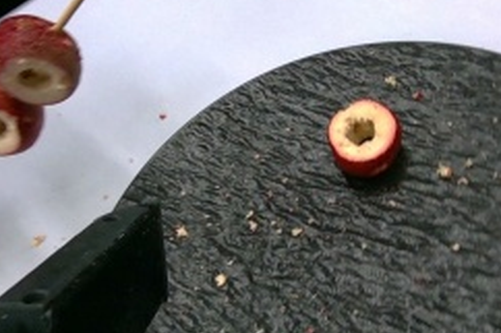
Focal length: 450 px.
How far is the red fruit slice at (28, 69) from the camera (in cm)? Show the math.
Actual size ≈ 3.0 cm
Edges: (15, 97), (52, 23)
Size in pixels = √((52 - 15)² + (97 - 23)²) = 83 px
Depth = focal length · actual size / size in pixels = 450 · 3.0 / 83 = 16.3 cm
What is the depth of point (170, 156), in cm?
20.4
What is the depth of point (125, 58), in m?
0.305
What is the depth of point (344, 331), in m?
0.152
